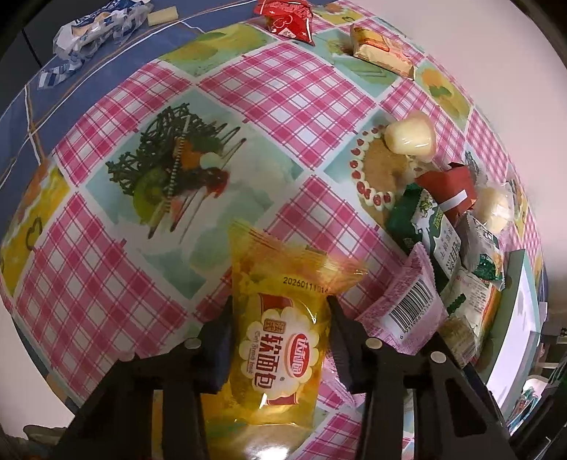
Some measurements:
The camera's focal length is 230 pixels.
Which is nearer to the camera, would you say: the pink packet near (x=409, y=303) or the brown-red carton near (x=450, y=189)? pink packet
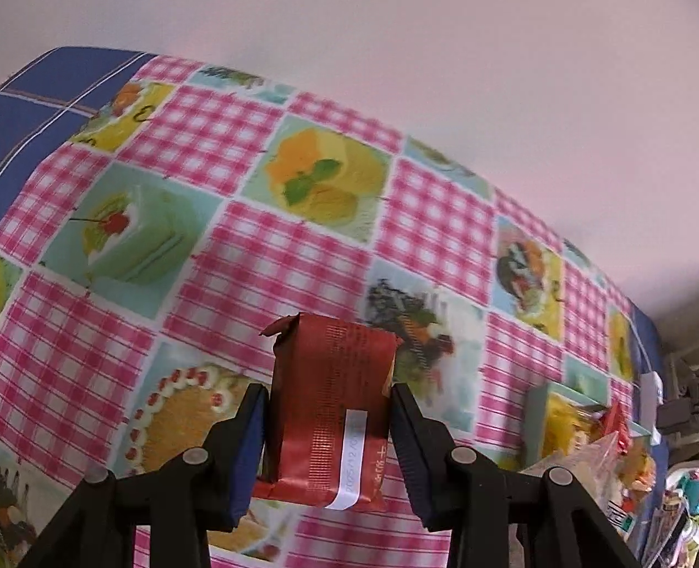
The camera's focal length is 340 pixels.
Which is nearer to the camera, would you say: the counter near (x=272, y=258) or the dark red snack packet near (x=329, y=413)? dark red snack packet
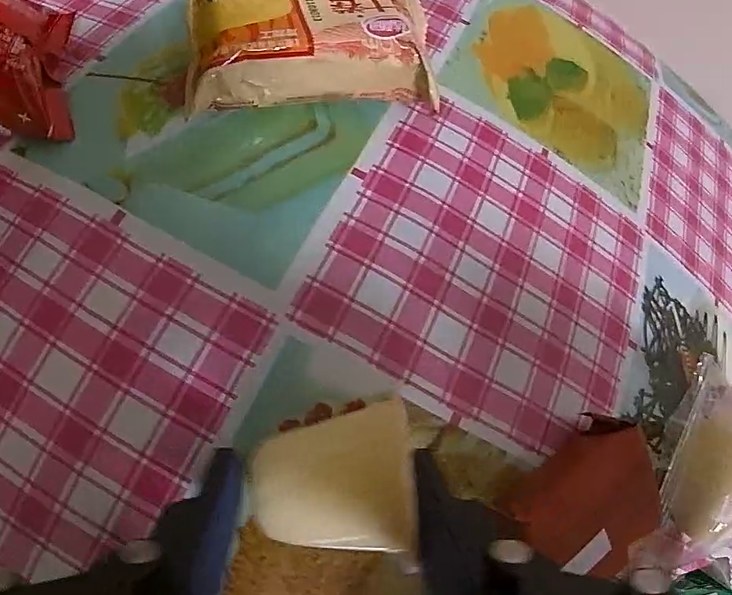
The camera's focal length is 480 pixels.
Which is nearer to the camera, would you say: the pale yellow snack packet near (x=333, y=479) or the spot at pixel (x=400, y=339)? pale yellow snack packet near (x=333, y=479)
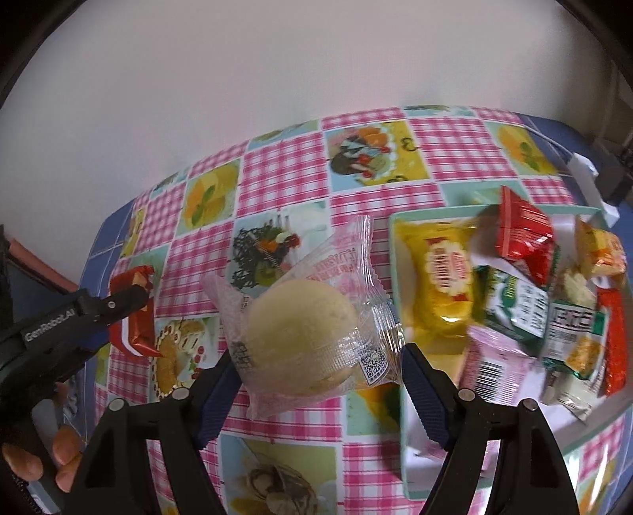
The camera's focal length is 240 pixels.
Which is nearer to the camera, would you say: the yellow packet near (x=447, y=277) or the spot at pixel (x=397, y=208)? yellow packet near (x=447, y=277)
